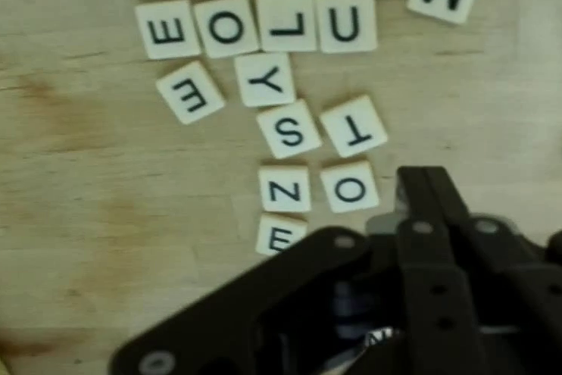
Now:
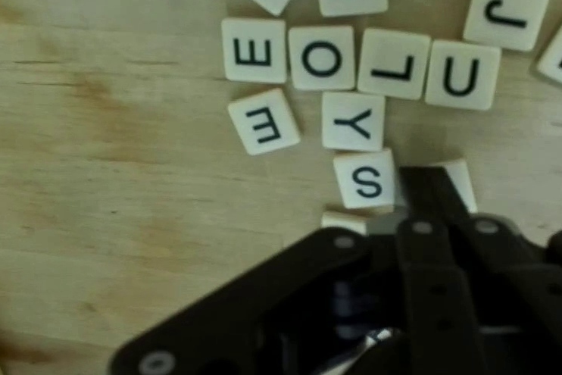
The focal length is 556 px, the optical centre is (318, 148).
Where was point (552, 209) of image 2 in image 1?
[452, 131]
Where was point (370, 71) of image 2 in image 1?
[269, 32]
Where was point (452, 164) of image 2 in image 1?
[358, 102]
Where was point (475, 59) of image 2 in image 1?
[353, 7]
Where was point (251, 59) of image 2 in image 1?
[166, 38]
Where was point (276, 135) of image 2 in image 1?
[203, 102]
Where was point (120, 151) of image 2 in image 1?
[71, 141]
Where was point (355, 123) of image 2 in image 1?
[267, 80]
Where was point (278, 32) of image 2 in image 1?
[184, 10]
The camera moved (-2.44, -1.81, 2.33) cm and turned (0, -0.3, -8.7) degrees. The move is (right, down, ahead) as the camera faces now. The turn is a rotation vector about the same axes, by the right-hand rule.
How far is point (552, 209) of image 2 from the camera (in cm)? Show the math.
Match in image 1: (452, 131)
Lens distortion: small
Without the rotation = (452, 131) rotated by (0, 0.3, 8.7) degrees = (456, 152)
Parallax in x = 456 - 552 = -96 px
Pixels from centre = 456 - 318 = 138 px
Depth = (focal length · move right - pixels from centre · move ahead) / parallax = (556 · (-2.44) - 138 · 2.33) / (-96) = (-1356.64 - 321.54) / (-96) = -1678.18 / (-96) = 17.5 cm
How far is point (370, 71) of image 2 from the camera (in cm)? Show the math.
Match in image 1: (269, 32)
Lens distortion: small
Without the rotation = (269, 32) rotated by (0, 0.3, 8.7) degrees = (290, 26)
Parallax in x = 290 - 370 = -80 px
Pixels from centre = 290 - 318 = -28 px
Depth = (focal length · move right - pixels from centre · move ahead) / parallax = (556 · (-2.44) - (-28) · 2.33) / (-80) = (-1356.64 - (-65.24)) / (-80) = -1291.4 / (-80) = 16.1 cm
